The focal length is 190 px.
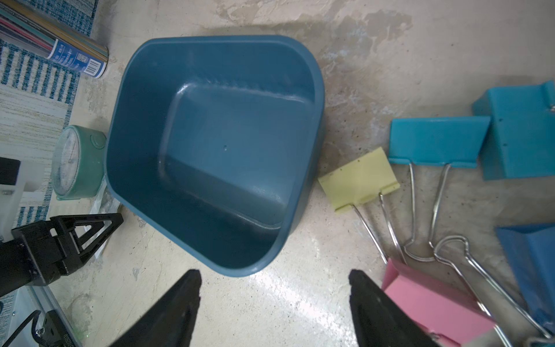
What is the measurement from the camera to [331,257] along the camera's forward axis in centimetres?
17.0

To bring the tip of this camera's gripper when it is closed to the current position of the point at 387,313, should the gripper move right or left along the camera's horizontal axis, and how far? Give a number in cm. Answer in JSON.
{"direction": "right", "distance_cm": 3.9}

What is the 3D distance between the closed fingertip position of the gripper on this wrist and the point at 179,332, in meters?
0.04

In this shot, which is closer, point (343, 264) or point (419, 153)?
point (419, 153)

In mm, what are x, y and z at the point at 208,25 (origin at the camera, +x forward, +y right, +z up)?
(269, -91, 189)

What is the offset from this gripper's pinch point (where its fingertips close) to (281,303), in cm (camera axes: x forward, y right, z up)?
(9.1, 0.6, -6.6)

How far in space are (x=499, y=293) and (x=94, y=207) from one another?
0.52m

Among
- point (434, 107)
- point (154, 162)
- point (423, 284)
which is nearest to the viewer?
point (423, 284)

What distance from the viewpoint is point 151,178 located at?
267 millimetres

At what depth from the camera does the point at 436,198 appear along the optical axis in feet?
0.47

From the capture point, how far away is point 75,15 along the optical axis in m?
0.43

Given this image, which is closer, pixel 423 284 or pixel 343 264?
pixel 423 284

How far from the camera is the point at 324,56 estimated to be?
189 millimetres

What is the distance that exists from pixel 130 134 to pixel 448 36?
334mm

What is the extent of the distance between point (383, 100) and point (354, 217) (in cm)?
9.5

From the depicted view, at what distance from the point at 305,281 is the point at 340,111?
0.15 metres

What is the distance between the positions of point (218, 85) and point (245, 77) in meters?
0.06

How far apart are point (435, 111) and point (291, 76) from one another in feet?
0.38

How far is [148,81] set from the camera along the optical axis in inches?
9.69

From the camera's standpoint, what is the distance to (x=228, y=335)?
20.9 cm

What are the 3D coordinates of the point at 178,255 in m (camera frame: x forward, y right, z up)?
(0.254, -0.126, -0.102)

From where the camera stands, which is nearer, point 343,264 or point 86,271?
point 343,264

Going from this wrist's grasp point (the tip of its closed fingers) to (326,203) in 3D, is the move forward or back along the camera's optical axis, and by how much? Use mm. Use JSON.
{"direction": "forward", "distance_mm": 81}

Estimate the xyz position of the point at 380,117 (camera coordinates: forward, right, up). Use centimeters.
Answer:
(16.3, 8.9, 4.3)

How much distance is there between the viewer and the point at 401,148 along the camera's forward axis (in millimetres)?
144

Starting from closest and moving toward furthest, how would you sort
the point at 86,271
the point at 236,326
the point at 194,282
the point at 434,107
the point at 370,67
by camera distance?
the point at 194,282 < the point at 434,107 < the point at 370,67 < the point at 236,326 < the point at 86,271

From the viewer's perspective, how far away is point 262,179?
207 mm
